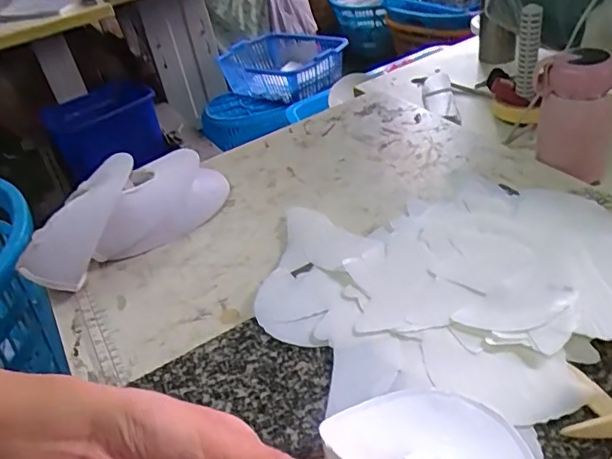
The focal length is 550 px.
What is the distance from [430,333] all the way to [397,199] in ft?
0.70

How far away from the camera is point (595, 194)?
1.836ft

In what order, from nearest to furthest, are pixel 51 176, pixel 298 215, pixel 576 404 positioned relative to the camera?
pixel 576 404 → pixel 298 215 → pixel 51 176

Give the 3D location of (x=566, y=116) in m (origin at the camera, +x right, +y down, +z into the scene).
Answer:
(0.269, -0.117, 0.567)

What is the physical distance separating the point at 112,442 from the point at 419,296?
0.27 m

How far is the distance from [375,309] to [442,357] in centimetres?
6.9

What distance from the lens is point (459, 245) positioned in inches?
19.39

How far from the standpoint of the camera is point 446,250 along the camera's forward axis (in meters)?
0.49

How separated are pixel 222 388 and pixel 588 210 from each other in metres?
0.36

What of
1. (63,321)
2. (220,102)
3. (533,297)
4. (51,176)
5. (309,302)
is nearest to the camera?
(533,297)

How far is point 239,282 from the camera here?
546 millimetres

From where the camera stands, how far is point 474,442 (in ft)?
1.12

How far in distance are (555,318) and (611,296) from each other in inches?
1.84

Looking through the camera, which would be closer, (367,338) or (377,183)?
(367,338)

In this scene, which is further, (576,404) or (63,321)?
(63,321)

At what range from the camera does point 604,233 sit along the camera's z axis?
472mm

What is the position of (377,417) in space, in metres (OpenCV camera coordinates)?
(0.047, 0.125, 0.366)

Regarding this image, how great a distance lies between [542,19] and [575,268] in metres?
0.38

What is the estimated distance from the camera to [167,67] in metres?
2.03

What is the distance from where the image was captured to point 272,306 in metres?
0.48

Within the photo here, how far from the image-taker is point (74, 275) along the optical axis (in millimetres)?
554

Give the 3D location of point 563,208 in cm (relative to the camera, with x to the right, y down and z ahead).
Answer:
(24.2, -2.0, 51.6)

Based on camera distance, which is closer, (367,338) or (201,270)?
(367,338)
